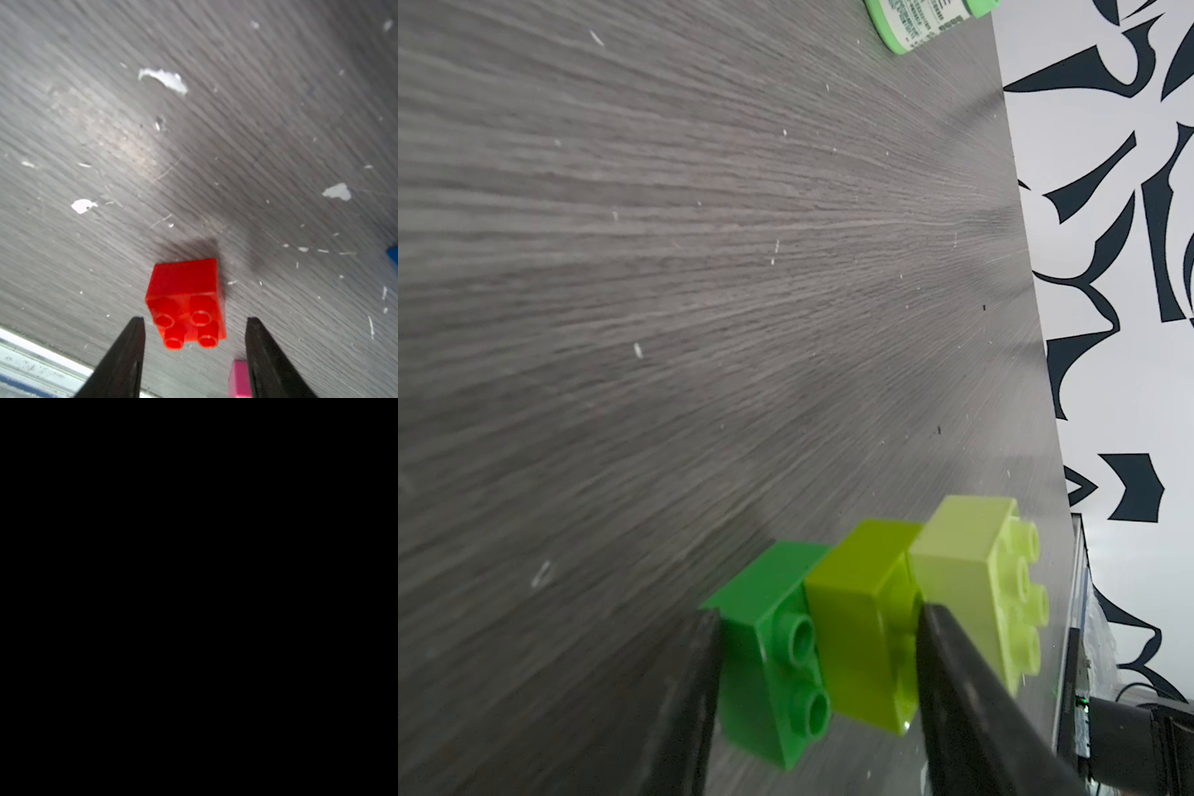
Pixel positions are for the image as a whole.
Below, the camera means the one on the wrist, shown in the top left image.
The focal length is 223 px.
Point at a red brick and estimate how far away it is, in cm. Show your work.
Pixel: (186, 289)
Edges: (148, 309), (224, 302)
Size in pixels = √((224 − 148)² + (309 − 302)²) = 76 px
Actual size ≈ 3.3 cm
Depth = focal length × actual size / size in pixels = 223 × 3.3 / 76 = 9.7 cm
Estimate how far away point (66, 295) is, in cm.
12.5
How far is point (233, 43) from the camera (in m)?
0.07
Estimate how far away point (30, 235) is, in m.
0.11
